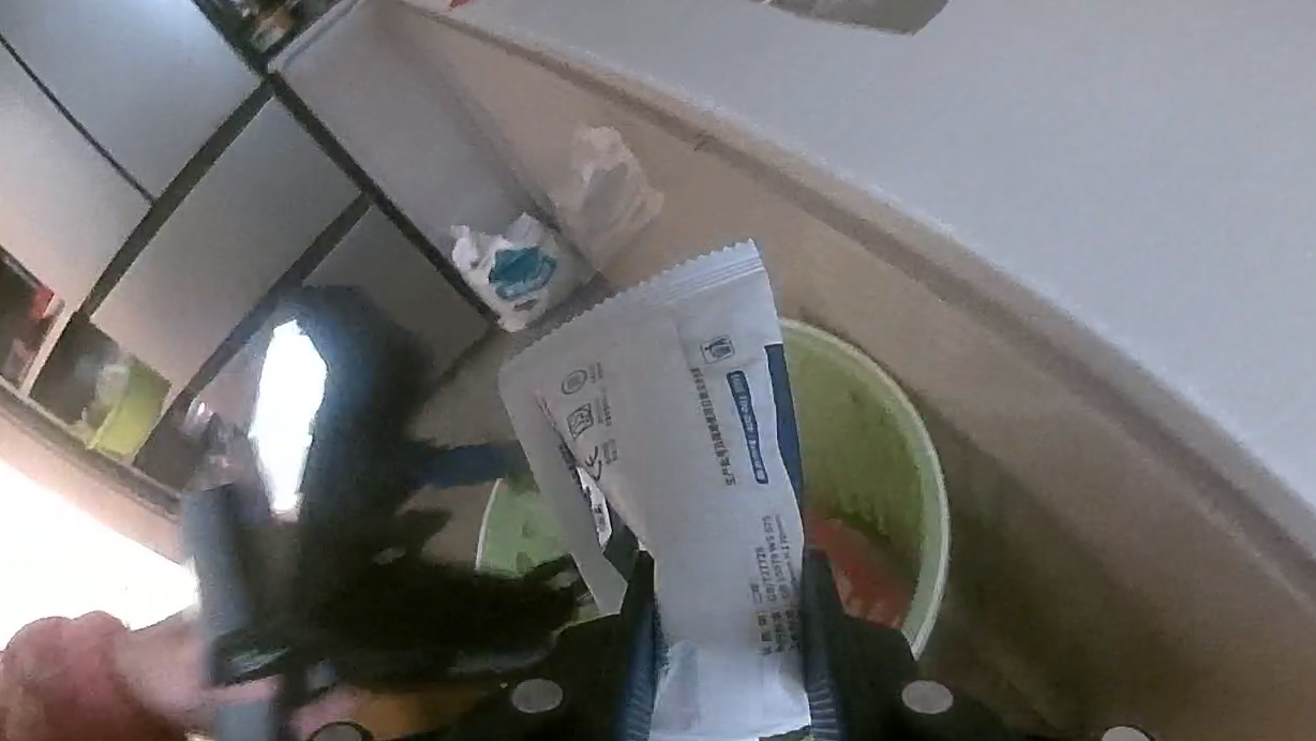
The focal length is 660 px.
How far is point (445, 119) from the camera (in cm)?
120.9
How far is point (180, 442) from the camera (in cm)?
120.0
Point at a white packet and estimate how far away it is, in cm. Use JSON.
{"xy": [651, 411], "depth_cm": 12.0}
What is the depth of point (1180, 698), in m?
0.246
